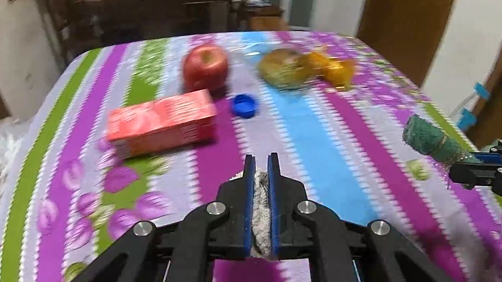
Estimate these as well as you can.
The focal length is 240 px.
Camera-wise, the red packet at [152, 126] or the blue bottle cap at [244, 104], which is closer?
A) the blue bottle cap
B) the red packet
B) the red packet

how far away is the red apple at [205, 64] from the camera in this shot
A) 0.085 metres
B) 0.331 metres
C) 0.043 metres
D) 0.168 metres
B) 0.331 metres

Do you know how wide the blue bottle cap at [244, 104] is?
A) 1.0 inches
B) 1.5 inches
B) 1.5 inches

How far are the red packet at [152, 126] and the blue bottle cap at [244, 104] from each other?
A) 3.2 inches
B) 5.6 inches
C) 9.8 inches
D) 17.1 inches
B) 5.6 inches

